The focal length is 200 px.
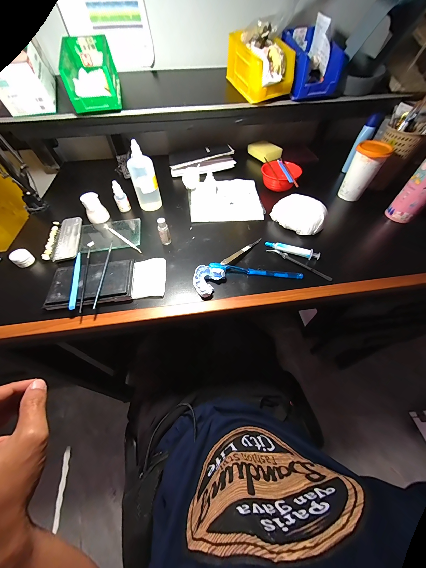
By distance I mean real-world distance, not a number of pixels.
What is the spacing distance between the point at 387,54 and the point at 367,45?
0.065 m

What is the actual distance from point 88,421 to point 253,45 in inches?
56.75

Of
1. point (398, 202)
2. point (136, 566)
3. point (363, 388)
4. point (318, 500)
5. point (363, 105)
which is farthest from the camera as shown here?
point (363, 388)

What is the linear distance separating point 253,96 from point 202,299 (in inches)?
20.83

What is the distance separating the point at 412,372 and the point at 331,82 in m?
1.168

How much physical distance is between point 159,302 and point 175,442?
29.0 centimetres

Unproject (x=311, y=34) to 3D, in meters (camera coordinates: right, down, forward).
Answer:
(0.253, -0.637, 0.515)

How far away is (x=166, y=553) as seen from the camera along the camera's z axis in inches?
8.95

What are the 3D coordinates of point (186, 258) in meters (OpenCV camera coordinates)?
(-0.060, -0.058, 0.451)

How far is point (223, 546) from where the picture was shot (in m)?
0.173

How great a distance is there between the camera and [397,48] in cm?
52.6

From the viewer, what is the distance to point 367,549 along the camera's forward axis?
0.527 ft

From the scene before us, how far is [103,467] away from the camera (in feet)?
2.749

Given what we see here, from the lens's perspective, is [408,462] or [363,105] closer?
[363,105]

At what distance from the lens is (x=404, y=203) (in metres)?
0.471

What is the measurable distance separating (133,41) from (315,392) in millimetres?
1508

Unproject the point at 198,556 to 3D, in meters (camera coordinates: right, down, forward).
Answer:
(-0.013, 0.239, 0.176)

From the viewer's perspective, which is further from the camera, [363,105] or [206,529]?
[363,105]

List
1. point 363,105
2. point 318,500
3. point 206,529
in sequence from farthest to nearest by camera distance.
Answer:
1. point 363,105
2. point 318,500
3. point 206,529

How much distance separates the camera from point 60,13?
46.9 cm

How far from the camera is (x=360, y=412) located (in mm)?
953

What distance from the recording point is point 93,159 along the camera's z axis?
753mm
